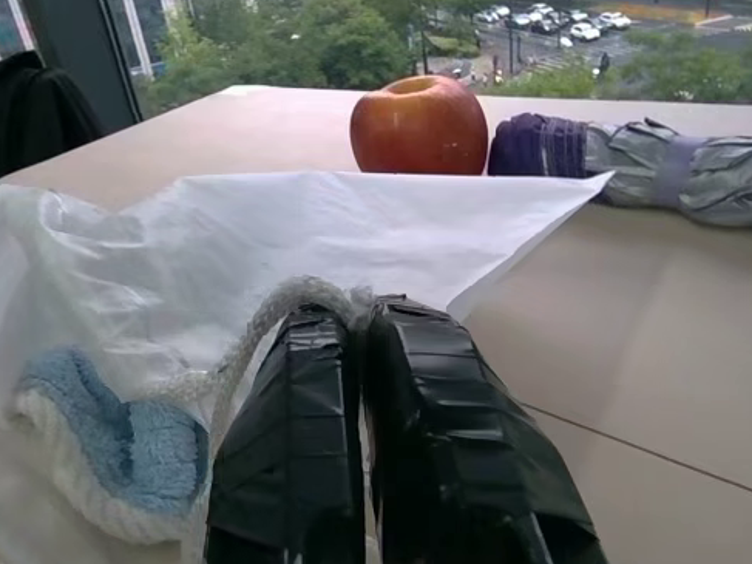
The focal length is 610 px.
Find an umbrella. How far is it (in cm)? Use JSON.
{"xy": [718, 180], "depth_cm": 30.0}
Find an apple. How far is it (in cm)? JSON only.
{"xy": [419, 125], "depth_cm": 36.4}
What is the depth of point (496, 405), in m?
0.07
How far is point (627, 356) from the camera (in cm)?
24.4
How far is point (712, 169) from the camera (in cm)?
30.3
